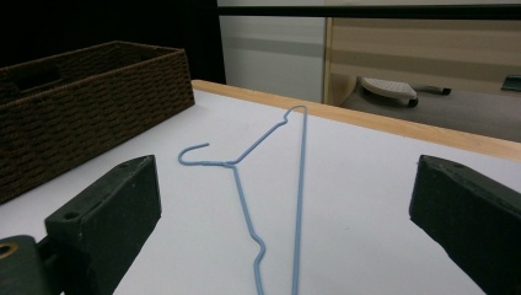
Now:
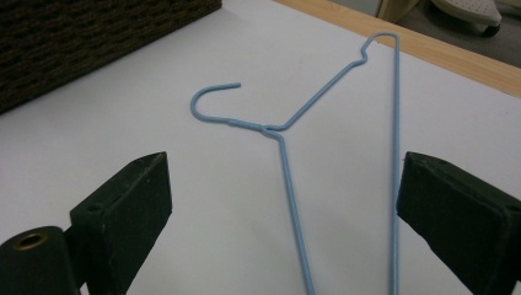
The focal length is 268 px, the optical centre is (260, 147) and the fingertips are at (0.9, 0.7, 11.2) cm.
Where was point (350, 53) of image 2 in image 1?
[278, 119]
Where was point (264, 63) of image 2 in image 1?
[223, 130]
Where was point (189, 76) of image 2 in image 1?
[176, 143]
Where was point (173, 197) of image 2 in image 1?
[162, 202]
